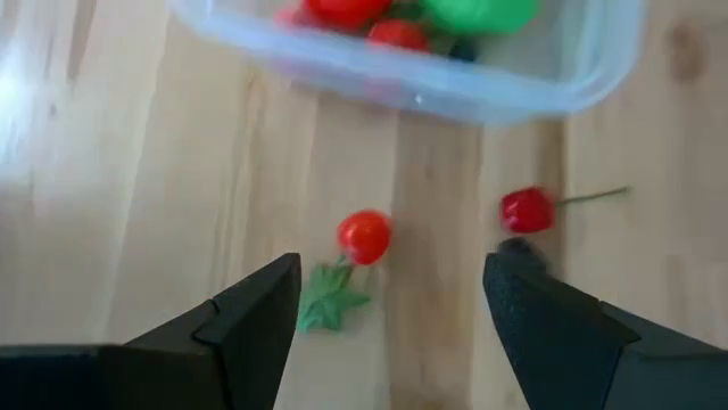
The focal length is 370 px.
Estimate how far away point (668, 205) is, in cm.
18.9
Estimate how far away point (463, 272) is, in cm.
18.3
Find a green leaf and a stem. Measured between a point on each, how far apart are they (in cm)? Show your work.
Green leaf: at (327, 298), depth ≈ 16.9 cm
Stem: at (594, 196), depth ≈ 18.8 cm
Difference in the image plane ≈ 14.3 cm
Depth difference = 18.8 − 16.9 = 1.9 cm
Straight-line distance = √(difference in the image plane² + depth difference²) = √(14.3² + 1.9²) = 14.4 cm
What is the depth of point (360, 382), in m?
0.18
